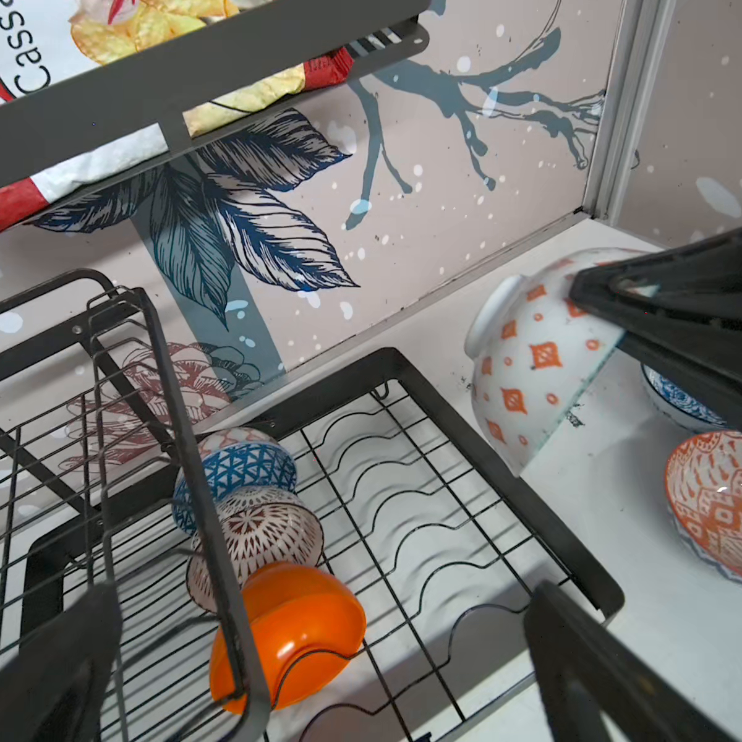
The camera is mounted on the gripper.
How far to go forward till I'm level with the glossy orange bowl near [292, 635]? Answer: Roughly 5.2 inches.
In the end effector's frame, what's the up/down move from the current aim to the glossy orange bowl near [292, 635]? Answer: Go 8.8 inches down.
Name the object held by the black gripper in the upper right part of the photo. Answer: A white bowl with orange markings
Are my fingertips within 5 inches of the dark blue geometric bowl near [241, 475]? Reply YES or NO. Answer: NO
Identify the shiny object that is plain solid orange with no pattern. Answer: It is a bowl resting in a wire rack.
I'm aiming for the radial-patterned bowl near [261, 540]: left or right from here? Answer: I'm going with left.
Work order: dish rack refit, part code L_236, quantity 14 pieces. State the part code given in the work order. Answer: L_236
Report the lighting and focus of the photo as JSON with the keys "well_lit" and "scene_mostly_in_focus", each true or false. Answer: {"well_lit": true, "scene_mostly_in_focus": true}
